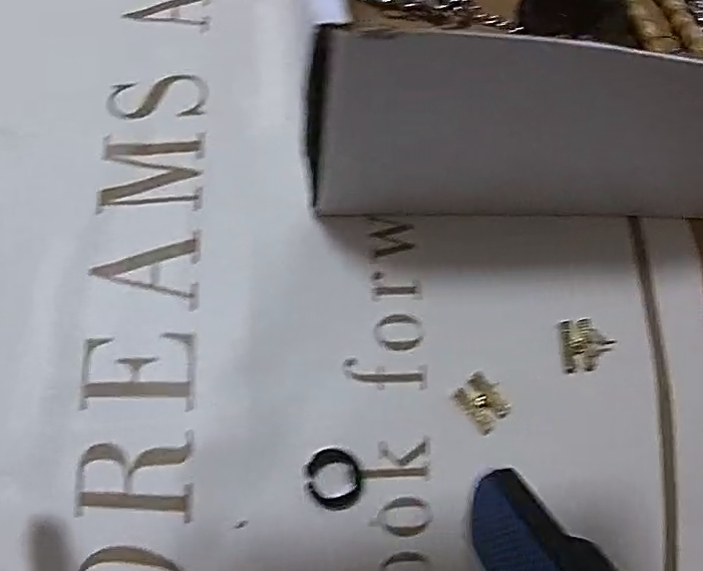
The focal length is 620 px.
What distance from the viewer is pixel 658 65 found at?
0.331 ft

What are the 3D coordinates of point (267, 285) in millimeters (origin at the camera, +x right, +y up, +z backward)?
(-21, 0, -150)

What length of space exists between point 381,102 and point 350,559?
0.097m

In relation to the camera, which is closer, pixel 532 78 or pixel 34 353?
pixel 532 78

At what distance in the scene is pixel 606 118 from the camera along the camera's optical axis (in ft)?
0.388

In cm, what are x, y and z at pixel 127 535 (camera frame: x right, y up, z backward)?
(-4.9, -5.8, -12.6)

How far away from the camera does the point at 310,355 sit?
14.5cm

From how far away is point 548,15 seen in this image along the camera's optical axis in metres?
0.148

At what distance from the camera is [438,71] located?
0.103 m

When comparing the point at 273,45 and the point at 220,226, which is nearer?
the point at 220,226

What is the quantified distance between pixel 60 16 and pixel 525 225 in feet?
0.524

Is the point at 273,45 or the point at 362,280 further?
the point at 273,45

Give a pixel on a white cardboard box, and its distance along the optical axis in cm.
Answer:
(619, 136), 12.5 cm

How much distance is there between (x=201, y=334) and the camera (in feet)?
0.472

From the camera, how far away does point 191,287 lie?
147 millimetres

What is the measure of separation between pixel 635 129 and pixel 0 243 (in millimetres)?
160

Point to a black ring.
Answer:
(333, 480)

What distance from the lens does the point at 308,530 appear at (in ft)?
0.431

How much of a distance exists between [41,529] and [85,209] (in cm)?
8.4
